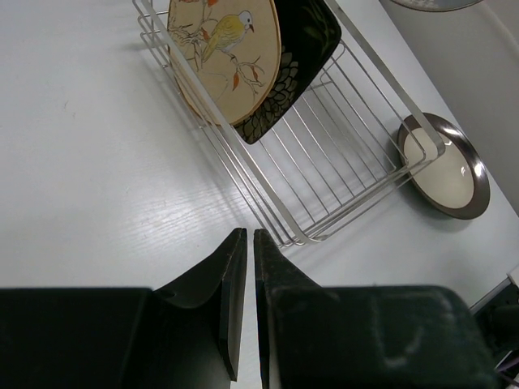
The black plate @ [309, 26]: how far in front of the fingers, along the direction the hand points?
27.0 cm

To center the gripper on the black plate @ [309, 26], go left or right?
right

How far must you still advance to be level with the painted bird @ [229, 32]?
30.5 cm

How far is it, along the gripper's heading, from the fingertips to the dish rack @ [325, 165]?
28.5 cm

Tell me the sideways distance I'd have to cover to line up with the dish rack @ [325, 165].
11.0 cm right

